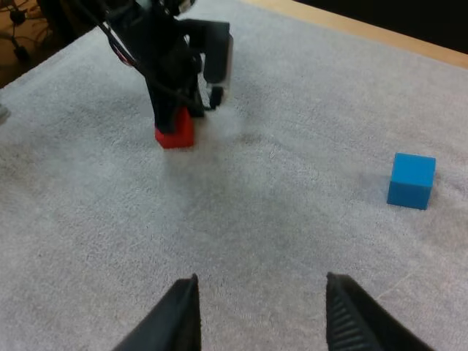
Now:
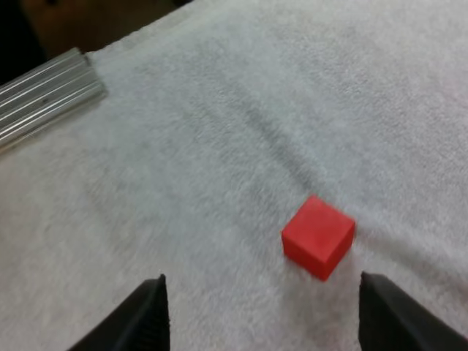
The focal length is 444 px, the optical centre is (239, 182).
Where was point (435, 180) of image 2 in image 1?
[227, 112]
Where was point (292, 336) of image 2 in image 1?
[152, 207]
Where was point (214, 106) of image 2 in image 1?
[88, 104]
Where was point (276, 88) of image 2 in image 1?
[128, 85]
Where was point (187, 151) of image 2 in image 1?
[73, 132]
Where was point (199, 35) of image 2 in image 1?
[72, 66]
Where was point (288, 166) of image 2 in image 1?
[141, 125]
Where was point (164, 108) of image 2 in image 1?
[54, 113]
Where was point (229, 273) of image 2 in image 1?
[110, 188]
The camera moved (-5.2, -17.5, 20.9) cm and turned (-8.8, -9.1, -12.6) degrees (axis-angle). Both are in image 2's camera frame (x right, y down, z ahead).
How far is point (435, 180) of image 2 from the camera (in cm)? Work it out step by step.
Same point in image 1: (227, 112)
Lens distortion: small
With the camera's turn undone = (227, 112) rotated by (8.8, 9.1, 12.6) degrees = (322, 46)
Shift in y = 46 - 180 = -134 px
Pixels from centre = 46 - 182 = -136 px
Depth = (focal length · move down - pixels from centre · move ahead) / shift = (444 · (-17.5) - (-136) · 20.9) / (-134) = (-7770 - (-2842.4)) / (-134) = -4927.6 / (-134) = 36.8 cm
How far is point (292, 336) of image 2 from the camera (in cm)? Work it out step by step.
Same point in image 1: (152, 207)
Lens distortion: small
With the camera's turn undone = (152, 207) rotated by (8.8, 9.1, 12.6) degrees = (227, 128)
Shift in y = 128 - 336 = -208 px
Pixels from centre = 128 - 182 = -54 px
Depth = (focal length · move down - pixels from centre · move ahead) / shift = (444 · (-17.5) - (-54) · 20.9) / (-208) = (-7770 - (-1128.6)) / (-208) = -6641.4 / (-208) = 31.9 cm
